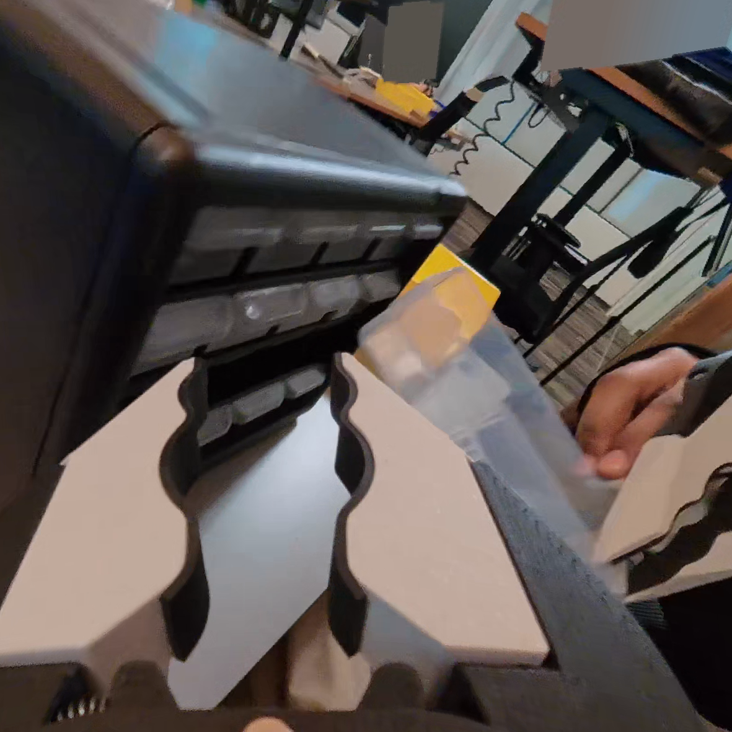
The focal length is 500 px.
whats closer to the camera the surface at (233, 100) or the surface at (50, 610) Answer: The surface at (50, 610) is closer.
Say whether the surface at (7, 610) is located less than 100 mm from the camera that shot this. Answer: yes
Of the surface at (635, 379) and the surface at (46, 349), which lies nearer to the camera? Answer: The surface at (46, 349) is closest.
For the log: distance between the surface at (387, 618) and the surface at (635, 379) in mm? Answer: I'd say 254 mm.
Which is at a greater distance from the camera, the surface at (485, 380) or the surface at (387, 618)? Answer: The surface at (485, 380) is further.
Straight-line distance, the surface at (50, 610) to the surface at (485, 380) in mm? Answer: Roughly 172 mm in a straight line.
